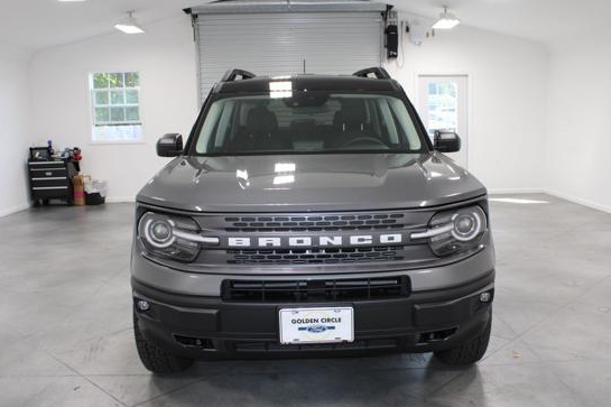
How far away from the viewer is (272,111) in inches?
119

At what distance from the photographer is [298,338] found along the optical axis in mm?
1927

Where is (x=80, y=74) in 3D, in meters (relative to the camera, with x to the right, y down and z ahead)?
(-4.06, -2.32, 10.21)

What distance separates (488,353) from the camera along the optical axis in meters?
2.86

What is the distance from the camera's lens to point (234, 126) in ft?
9.95

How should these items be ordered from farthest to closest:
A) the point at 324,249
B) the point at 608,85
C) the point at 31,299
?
the point at 608,85 > the point at 31,299 > the point at 324,249

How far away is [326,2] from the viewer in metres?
9.89

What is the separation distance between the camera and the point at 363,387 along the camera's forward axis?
8.22ft

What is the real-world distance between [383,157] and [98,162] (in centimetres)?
874

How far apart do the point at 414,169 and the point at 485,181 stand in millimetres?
8484

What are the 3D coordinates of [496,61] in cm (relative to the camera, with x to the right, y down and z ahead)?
(350, -261, 1013)

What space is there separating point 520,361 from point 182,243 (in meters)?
1.82

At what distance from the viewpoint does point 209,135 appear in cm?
301

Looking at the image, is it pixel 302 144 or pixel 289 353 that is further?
pixel 302 144

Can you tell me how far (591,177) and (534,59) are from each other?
9.51ft

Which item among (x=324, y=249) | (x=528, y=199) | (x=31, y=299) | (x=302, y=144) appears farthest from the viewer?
(x=528, y=199)

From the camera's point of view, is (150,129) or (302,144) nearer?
(302,144)

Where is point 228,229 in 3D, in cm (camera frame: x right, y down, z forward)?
(-28, 9, 200)

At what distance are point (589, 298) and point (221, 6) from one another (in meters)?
8.06

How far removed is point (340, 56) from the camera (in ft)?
33.5

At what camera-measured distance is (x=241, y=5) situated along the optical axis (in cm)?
985

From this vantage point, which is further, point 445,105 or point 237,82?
point 445,105

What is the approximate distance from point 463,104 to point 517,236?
473 centimetres
